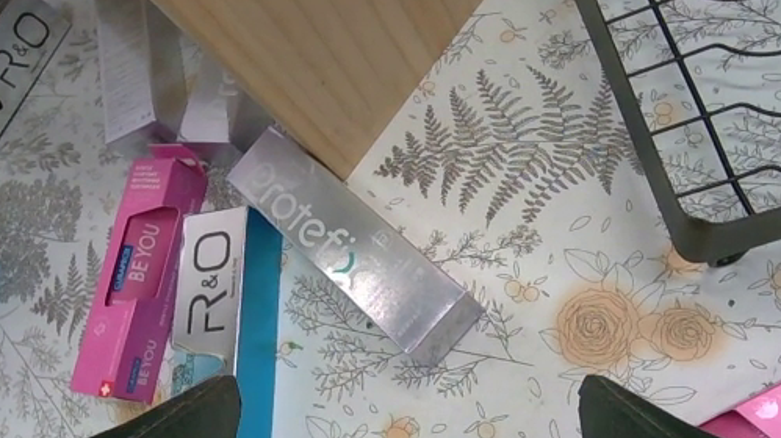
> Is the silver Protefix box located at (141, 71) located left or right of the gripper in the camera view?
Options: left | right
left
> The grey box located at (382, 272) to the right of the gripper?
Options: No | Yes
No
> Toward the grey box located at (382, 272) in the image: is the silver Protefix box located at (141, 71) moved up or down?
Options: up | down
down
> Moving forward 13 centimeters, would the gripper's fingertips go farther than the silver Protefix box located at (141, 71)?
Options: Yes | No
No
